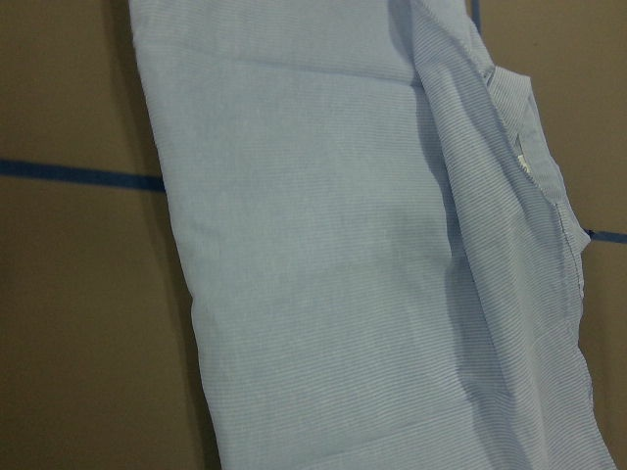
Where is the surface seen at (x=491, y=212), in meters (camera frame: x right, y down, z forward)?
(0.127, -0.018, 0.325)

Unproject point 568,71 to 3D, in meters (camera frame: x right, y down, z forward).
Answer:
(0.244, -0.159, 0.435)

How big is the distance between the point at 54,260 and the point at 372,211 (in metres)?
0.195

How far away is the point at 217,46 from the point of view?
0.281 meters

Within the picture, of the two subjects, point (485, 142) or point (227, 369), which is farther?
point (485, 142)

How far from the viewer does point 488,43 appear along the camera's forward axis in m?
0.394

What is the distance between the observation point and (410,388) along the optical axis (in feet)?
0.995

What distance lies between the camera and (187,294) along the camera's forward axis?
10.43 inches

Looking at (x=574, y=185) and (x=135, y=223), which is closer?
(x=135, y=223)

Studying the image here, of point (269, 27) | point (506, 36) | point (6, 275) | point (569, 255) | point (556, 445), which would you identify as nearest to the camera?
point (6, 275)

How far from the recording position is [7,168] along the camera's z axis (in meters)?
0.239

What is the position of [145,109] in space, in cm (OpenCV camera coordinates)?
(-9.9, -7.6, 26.9)

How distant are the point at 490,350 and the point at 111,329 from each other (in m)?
0.251

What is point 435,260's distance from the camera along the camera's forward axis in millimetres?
329

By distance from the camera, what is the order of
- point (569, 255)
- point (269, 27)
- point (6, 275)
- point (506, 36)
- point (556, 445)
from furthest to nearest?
1. point (506, 36)
2. point (569, 255)
3. point (556, 445)
4. point (269, 27)
5. point (6, 275)

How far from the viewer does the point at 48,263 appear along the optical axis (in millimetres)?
245

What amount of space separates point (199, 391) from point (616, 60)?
51.0 cm

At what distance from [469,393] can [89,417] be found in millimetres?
243

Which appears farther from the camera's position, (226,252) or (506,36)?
(506,36)

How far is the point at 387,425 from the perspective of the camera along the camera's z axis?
293mm

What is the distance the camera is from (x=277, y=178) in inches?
11.29

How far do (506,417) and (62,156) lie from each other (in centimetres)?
33.0

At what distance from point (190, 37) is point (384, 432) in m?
0.273
